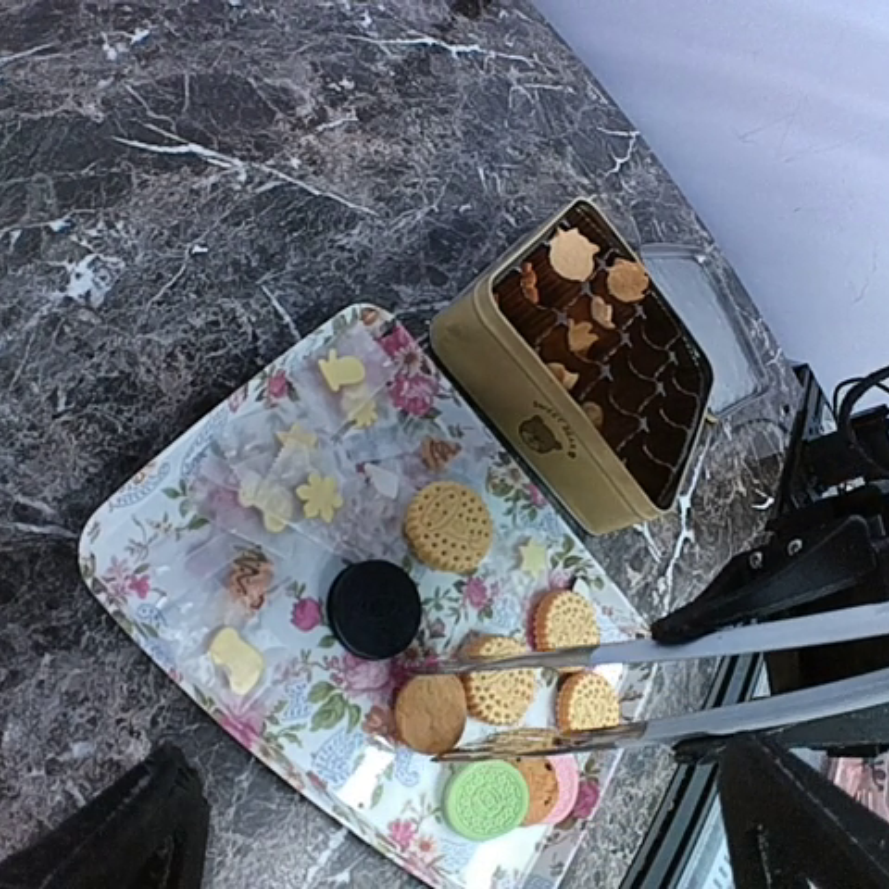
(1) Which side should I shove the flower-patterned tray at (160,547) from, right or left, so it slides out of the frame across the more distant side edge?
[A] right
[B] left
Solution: [B]
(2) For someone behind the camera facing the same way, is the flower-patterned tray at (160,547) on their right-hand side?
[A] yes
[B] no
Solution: [B]
